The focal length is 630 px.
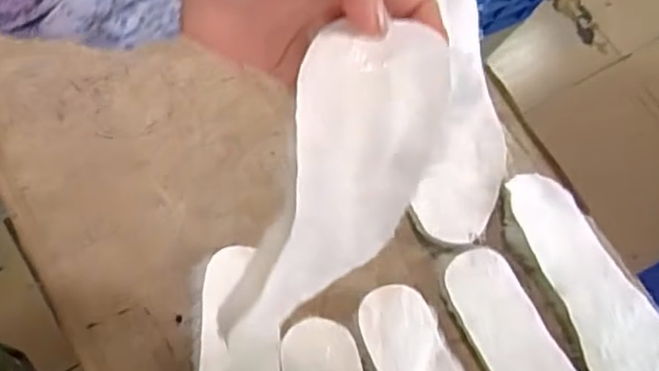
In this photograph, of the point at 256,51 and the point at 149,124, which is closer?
the point at 256,51

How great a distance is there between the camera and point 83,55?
1.883 ft

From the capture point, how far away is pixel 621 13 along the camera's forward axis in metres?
1.77

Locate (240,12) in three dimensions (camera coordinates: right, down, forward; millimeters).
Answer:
(-43, -80, 302)

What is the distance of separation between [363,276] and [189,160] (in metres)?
0.19

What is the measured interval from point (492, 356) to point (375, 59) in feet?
1.16

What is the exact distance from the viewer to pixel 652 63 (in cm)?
175.6

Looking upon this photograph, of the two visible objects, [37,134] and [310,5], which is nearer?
[310,5]

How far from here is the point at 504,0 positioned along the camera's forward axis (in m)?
1.52

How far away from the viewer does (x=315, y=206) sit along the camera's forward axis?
1.007 feet

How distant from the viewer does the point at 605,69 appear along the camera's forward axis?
1.74m

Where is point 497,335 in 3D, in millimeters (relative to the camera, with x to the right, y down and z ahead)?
(139, 131, 567)

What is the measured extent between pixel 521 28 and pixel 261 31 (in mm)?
1579

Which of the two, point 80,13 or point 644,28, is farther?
point 644,28

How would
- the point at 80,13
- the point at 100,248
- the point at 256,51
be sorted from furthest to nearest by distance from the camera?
the point at 100,248, the point at 256,51, the point at 80,13

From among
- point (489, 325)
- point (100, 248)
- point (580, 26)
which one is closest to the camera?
point (100, 248)

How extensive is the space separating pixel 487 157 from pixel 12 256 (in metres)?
0.94

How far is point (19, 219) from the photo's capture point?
1.673 ft

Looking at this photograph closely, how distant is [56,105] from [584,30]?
1.49m

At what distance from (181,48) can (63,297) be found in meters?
0.26

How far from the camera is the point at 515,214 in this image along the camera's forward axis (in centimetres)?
61.0

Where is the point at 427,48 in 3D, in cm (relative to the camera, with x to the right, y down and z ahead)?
(4.0, -5.9, 30.1)

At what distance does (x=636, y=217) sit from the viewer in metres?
1.67
